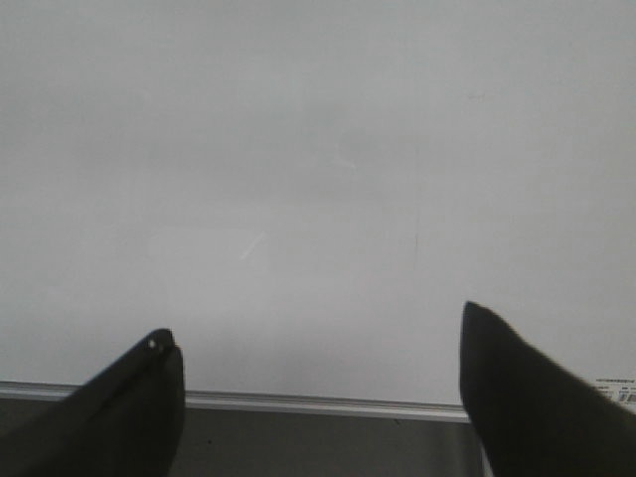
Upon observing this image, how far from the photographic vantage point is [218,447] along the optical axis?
99.8 centimetres

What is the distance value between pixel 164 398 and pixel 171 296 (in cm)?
25.9

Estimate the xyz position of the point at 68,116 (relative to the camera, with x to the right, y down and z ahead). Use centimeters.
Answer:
(-14.5, -6.5, 29.0)

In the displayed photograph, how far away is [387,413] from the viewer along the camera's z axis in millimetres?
392

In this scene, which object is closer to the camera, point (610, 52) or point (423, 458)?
point (610, 52)

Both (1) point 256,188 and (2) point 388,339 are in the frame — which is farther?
(2) point 388,339

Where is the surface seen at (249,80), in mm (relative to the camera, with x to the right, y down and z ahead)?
(-37, -83, 278)

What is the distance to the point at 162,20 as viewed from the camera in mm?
264

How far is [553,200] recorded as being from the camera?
0.311 meters

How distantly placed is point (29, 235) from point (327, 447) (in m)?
0.839

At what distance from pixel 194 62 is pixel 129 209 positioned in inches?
4.16

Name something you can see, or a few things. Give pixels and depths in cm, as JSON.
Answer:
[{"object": "small label", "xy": [615, 383], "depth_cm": 37.6}]

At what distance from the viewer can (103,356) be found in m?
0.377

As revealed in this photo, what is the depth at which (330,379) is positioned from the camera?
383mm

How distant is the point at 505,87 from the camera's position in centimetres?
27.9

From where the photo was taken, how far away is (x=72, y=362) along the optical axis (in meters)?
0.380

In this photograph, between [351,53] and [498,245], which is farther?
[498,245]
